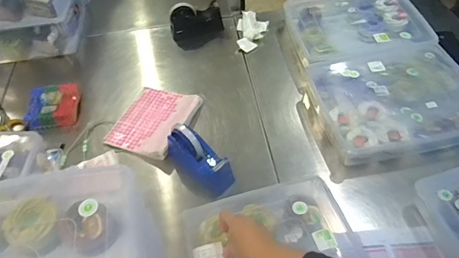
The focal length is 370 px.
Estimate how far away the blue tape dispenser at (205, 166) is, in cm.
79.6
